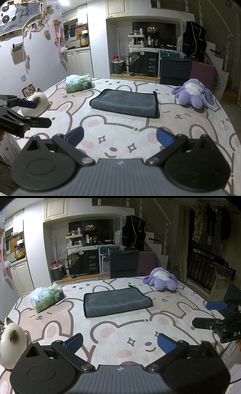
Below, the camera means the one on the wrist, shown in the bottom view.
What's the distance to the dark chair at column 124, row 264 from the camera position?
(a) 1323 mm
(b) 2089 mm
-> a
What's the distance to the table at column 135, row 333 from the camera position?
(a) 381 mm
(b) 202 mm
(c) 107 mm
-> a
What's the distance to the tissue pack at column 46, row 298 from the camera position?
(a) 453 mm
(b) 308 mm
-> a
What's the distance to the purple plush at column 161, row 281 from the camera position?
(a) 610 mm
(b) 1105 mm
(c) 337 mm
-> a
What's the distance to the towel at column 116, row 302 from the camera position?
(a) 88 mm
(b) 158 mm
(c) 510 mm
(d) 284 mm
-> c
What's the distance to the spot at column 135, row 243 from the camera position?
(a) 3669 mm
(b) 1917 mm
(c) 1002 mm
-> b
